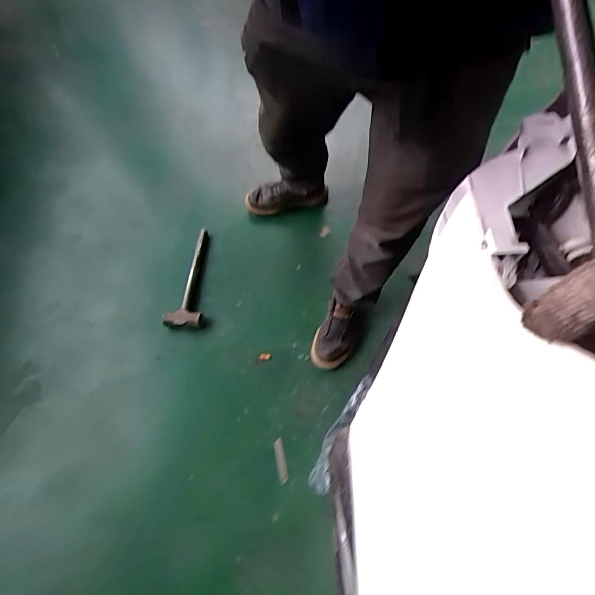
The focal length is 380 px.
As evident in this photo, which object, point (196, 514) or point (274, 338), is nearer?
point (196, 514)

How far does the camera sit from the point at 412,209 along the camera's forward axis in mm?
597

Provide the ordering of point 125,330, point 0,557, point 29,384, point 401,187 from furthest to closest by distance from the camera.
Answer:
point 125,330 → point 29,384 → point 0,557 → point 401,187

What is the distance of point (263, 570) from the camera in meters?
0.805

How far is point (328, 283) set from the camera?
3.865ft

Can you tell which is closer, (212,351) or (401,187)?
(401,187)

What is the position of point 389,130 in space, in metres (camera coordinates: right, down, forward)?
(0.134, -0.243, 0.546)

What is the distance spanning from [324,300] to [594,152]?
955 millimetres

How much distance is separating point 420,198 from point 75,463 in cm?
100.4

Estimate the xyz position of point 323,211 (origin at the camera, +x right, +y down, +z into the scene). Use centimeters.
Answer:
(8.4, -28.1, 122.6)

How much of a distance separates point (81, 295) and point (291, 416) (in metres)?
0.696

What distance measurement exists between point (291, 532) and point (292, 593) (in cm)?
10.7

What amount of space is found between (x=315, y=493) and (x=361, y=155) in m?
1.005

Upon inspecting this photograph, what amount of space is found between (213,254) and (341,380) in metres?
0.573

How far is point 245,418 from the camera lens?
3.181 feet

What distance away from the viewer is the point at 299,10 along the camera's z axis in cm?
41.4

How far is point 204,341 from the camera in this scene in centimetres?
104.7

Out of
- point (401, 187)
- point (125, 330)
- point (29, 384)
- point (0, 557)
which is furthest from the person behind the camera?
point (125, 330)

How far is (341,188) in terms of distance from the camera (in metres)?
1.247

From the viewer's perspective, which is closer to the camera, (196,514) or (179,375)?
(196,514)

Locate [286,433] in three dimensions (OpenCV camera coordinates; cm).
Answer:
(-2.8, 34.7, 95.4)

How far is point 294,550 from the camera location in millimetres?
813

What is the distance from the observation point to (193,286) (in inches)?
43.49
